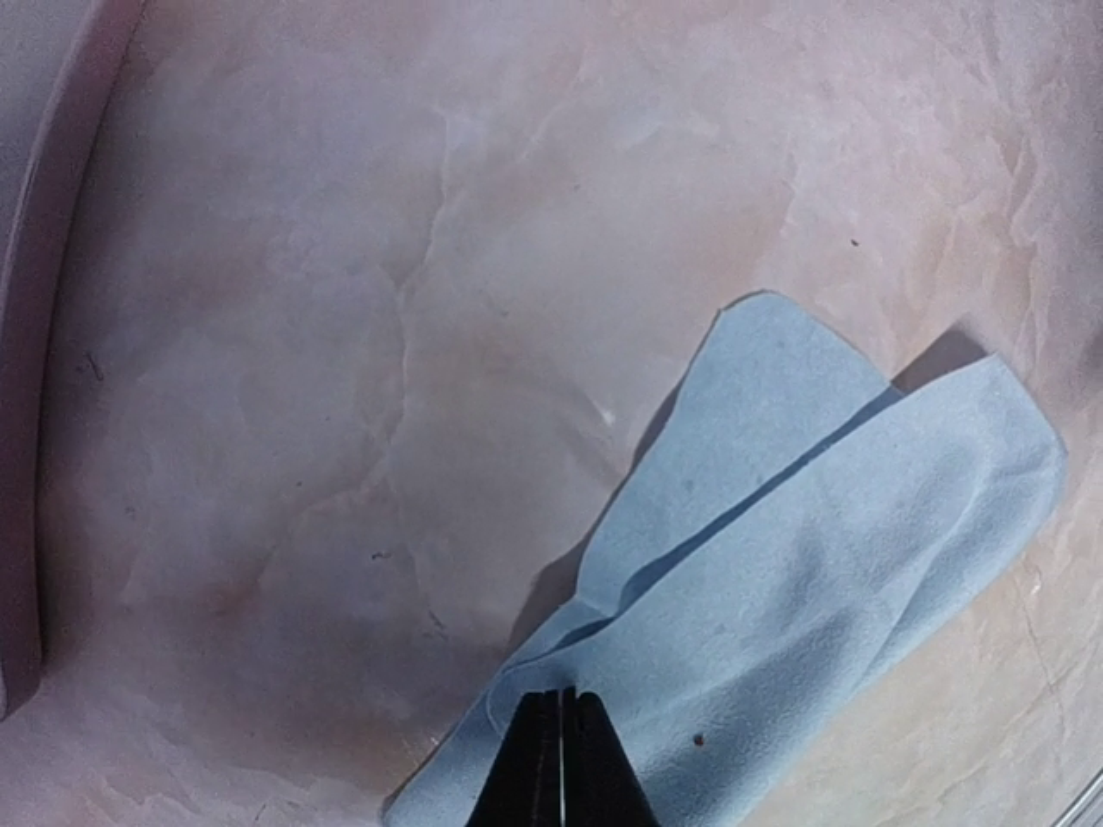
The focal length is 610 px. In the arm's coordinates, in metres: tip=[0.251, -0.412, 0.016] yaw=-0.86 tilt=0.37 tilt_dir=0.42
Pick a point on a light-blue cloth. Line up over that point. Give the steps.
Light-blue cloth: at (810, 516)
Where the gripper would land: (555, 692)
Offset right in the image ~ 0.047 m
Offset up in the image ~ 0.031 m
Image right, in the arm's axes = (cos(yaw), sin(yaw)) = (cos(-0.86), sin(-0.86)) = (0.652, -0.758)
Image up, in the arm's axes = (-sin(yaw), cos(yaw)) = (0.758, 0.652)
Move = offset right * image right + offset up * image up = 0.047 * (0.652, -0.758) + 0.031 * (0.758, 0.652) = (0.054, -0.015) m
Target = tip + move = (0.251, -0.412) + (0.054, -0.015) = (0.305, -0.427) m
Distance to move = sqrt(0.054**2 + (-0.015)**2) = 0.056 m
Lined up already (within 0.02 m)? 0.056 >= 0.02, so no
